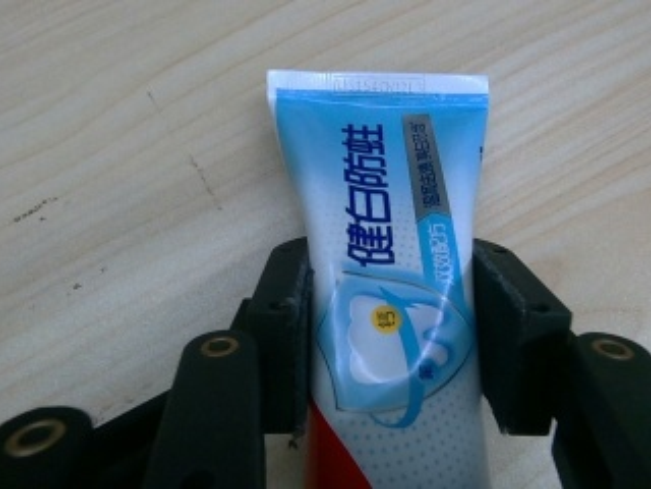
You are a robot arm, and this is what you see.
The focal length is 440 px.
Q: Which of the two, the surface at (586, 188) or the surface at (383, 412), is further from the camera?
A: surface at (586, 188)
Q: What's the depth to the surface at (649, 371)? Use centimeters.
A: 5.9
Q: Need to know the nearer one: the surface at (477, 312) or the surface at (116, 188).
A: surface at (477, 312)
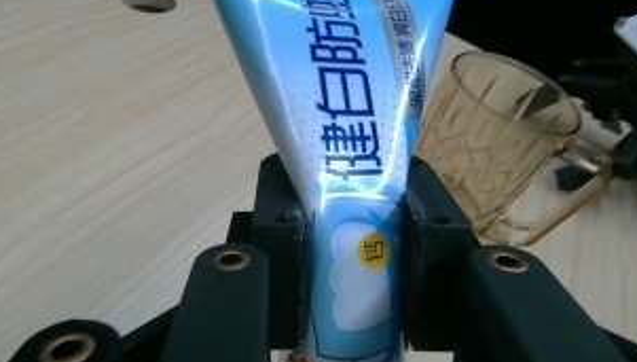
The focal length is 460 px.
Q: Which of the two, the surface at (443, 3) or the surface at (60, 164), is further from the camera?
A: surface at (60, 164)
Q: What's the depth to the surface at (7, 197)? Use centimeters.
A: 23.5
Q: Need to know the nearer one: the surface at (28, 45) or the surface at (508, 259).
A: surface at (508, 259)
